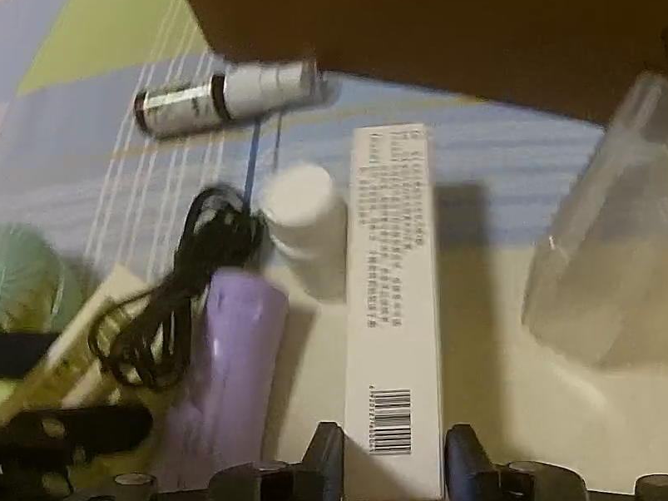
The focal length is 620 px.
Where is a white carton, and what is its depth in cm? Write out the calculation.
Pixel: (393, 355)
Edges: (347, 314), (437, 314)
Apparent size = 437 - 347 = 90 px
Actual size ≈ 2.1 cm
Distance from the camera = focal length × actual size / apparent size = 620 × 2.1 / 90 = 14.5 cm
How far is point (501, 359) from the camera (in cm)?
20.3
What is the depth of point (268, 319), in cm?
20.3
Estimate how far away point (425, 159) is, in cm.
16.5
